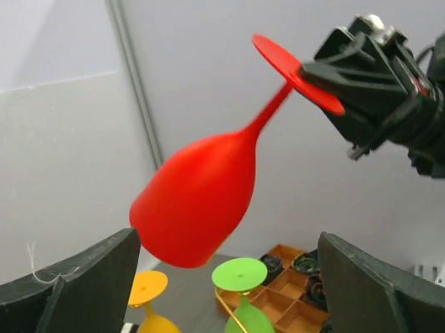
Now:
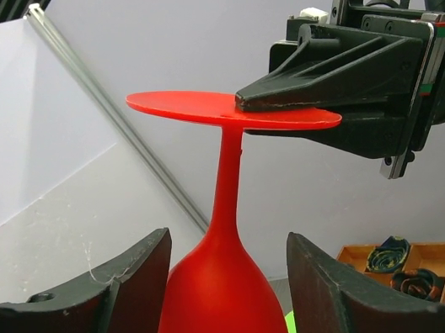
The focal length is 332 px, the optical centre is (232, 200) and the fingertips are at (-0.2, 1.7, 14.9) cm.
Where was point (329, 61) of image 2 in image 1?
[359, 74]
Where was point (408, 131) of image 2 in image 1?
[373, 136]
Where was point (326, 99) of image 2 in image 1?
[344, 96]
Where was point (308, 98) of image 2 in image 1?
[336, 90]
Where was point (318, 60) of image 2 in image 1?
[356, 65]
